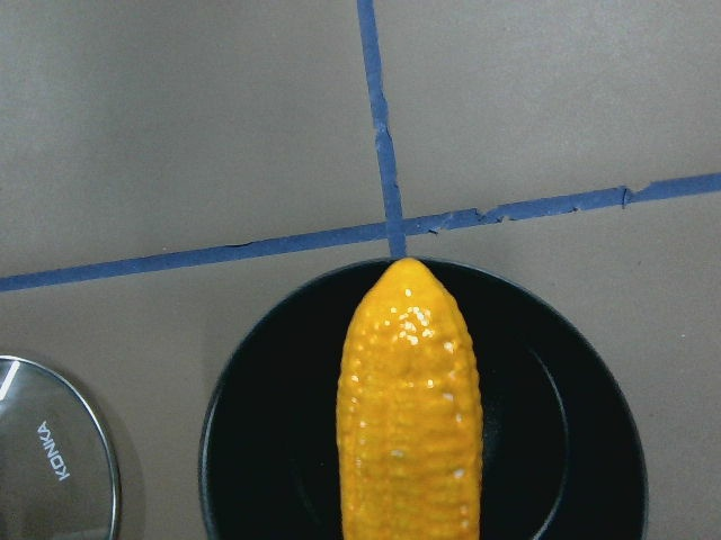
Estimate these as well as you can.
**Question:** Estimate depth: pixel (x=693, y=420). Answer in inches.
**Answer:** Roughly 10.5 in from the viewpoint.

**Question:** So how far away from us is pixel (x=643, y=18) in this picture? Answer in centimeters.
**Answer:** The depth is 29.0 cm.

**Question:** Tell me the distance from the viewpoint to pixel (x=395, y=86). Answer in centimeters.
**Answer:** Roughly 31.4 cm.

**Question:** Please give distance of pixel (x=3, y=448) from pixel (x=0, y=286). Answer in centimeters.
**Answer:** Roughly 10.7 cm.

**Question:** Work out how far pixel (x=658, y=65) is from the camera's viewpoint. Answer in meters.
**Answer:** Roughly 0.286 m.

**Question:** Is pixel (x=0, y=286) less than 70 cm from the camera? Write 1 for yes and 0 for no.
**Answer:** 1

